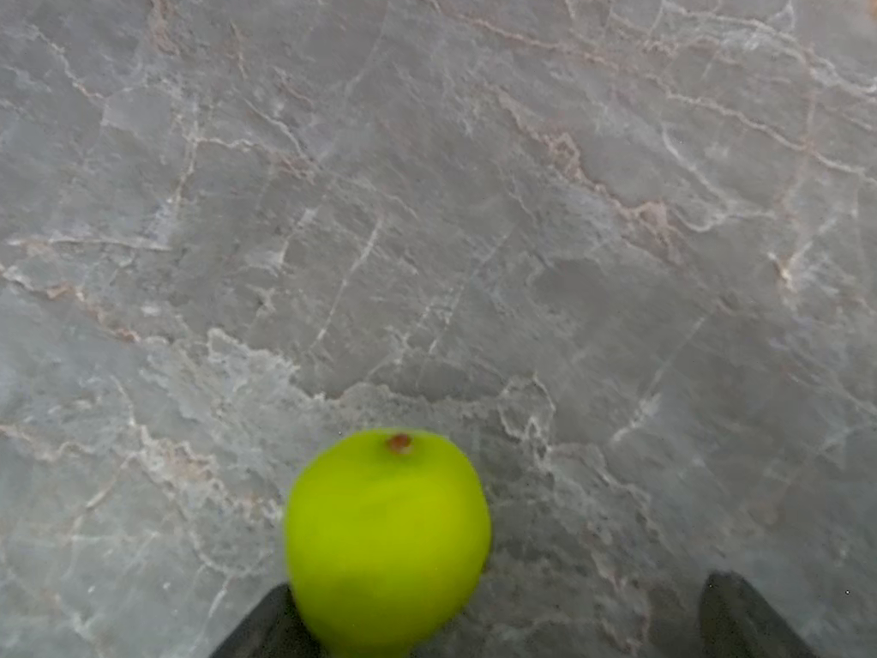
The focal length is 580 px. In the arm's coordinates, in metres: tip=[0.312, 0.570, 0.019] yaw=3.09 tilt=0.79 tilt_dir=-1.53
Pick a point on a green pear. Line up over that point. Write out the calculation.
Green pear: pixel (383, 512)
Where the gripper would land: (503, 600)
Offset right in the image ≈ -0.014 m
Offset up in the image ≈ 0.015 m
Image right, in the arm's axes = (cos(yaw), sin(yaw)) = (cos(3.09), sin(3.09)) = (-0.999, 0.052)
Image up, in the arm's axes = (-sin(yaw), cos(yaw)) = (-0.052, -0.999)
Move = offset right × image right + offset up × image up = -0.014 × (-0.999, 0.052) + 0.015 × (-0.052, -0.999) = (0.013, -0.016) m
New position = tip + move = (0.312, 0.570) + (0.013, -0.016) = (0.325, 0.554) m
Length of the move = √(0.013² + (-0.016)²) = 0.021 m
Lined up already (within 0.02 m)? 0.021 ≥ 0.02, so no
